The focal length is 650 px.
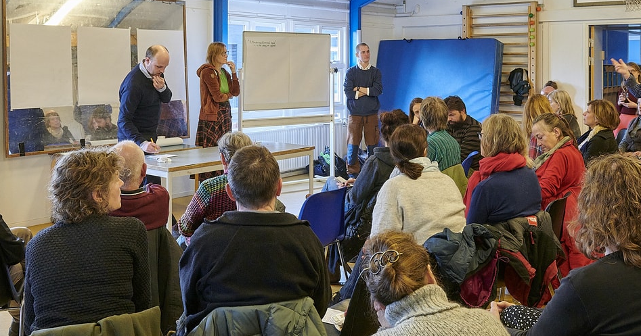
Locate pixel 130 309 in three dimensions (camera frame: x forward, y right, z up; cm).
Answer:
(200, -57, -43)

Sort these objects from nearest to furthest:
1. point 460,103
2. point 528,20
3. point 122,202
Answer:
point 122,202 → point 460,103 → point 528,20

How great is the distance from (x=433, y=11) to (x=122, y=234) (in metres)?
8.21

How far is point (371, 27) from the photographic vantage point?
31.3ft

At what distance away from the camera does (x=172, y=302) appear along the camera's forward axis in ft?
7.96

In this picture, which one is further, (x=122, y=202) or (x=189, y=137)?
(x=189, y=137)

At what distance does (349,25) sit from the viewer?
9.20 metres

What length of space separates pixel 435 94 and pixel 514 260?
6501 millimetres

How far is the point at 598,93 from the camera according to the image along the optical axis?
329 inches

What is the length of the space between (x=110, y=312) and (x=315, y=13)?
7234 mm

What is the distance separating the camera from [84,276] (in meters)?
1.92

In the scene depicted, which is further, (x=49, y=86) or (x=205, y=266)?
(x=49, y=86)

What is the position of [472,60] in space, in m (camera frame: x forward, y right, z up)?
(8.81, 2.09, 1.48)

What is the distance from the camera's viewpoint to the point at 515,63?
343 inches

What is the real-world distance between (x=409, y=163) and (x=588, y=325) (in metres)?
1.42

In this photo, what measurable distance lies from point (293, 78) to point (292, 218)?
18.5 feet

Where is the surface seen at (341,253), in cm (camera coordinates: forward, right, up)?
(394, 13, -52)

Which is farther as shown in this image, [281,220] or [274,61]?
[274,61]

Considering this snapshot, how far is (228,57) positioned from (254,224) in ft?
20.0

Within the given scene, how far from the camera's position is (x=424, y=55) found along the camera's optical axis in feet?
30.4

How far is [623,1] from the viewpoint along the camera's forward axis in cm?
776

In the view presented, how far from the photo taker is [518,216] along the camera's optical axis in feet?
9.76

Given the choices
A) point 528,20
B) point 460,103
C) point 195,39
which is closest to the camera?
point 460,103
